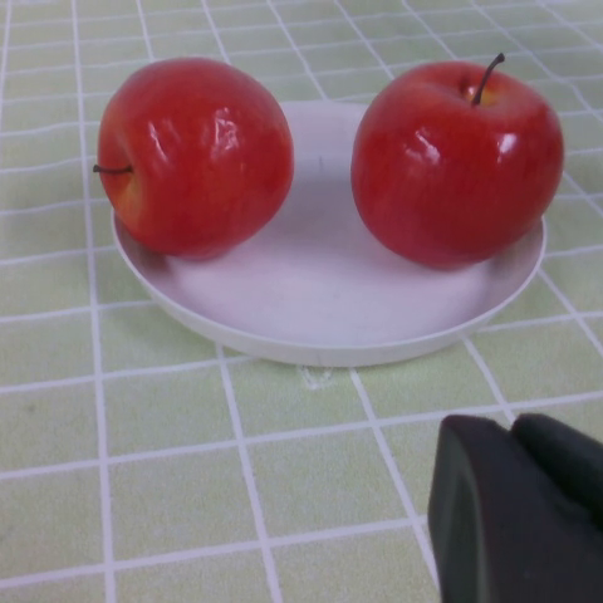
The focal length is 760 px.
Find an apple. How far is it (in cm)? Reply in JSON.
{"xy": [457, 162], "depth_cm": 27.6}
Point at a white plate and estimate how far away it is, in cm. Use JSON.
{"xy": [313, 294], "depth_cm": 31.8}
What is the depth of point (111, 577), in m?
0.23
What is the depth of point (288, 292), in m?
0.32
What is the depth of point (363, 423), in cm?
27.0
